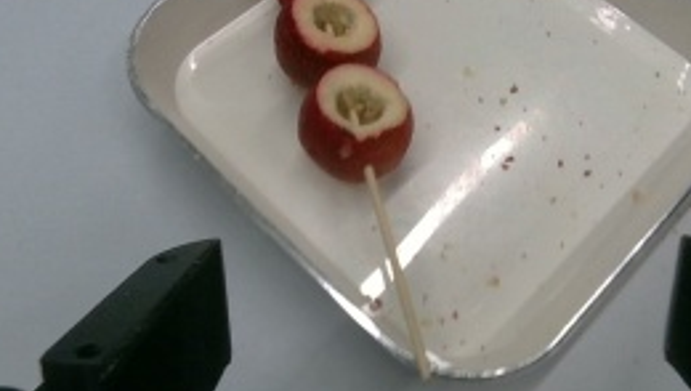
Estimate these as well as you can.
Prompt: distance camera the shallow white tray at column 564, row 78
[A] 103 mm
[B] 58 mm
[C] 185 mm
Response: C

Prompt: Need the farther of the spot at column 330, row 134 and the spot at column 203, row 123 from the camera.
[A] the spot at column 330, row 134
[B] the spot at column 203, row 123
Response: B

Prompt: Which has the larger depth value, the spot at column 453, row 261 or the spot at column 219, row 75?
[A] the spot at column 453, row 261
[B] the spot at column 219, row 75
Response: B

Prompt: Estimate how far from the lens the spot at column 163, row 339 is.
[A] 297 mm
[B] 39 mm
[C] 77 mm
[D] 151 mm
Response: C

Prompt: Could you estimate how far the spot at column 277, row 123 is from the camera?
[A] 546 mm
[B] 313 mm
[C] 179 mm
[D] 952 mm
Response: C

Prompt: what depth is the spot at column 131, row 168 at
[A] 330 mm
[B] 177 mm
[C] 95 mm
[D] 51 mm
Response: B

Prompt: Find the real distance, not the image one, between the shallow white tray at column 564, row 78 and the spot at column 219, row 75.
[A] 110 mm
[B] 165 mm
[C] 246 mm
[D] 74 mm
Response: A

